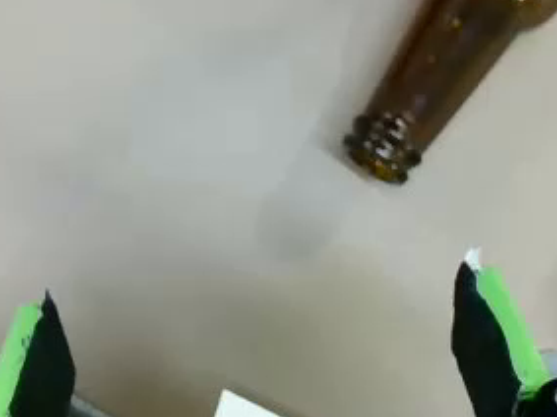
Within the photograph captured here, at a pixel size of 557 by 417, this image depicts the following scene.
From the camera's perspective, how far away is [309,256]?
26.1 cm

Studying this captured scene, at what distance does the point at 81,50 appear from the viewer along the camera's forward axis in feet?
0.807

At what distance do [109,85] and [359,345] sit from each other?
0.132 metres

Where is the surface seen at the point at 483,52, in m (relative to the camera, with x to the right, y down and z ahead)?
(0.078, -0.058, 0.258)

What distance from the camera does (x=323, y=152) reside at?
262 millimetres

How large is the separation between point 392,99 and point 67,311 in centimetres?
13.9

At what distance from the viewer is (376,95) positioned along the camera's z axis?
0.260 meters

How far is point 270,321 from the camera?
0.843 ft

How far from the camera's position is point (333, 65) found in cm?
26.4

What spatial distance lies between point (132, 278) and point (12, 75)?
85mm

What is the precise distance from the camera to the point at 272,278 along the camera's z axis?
0.846ft

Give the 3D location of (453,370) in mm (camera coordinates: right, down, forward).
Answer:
(68, 64, 270)

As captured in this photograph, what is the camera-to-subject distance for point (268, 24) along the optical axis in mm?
259

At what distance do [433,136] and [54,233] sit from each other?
0.464ft

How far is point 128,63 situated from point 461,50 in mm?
123

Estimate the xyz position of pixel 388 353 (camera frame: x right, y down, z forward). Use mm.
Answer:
(42, 55, 265)

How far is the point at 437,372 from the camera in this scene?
0.269 m

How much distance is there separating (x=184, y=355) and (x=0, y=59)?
125 mm
